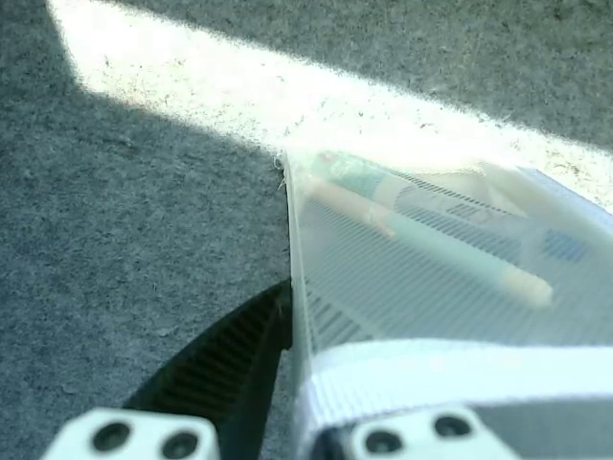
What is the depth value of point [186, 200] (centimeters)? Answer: 26.3 centimeters
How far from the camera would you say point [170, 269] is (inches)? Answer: 10.3 inches
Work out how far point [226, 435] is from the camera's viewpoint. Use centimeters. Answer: 8.1 centimeters
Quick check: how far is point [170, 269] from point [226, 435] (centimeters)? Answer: 19.4 centimeters
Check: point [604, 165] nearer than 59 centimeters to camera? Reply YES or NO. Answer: YES
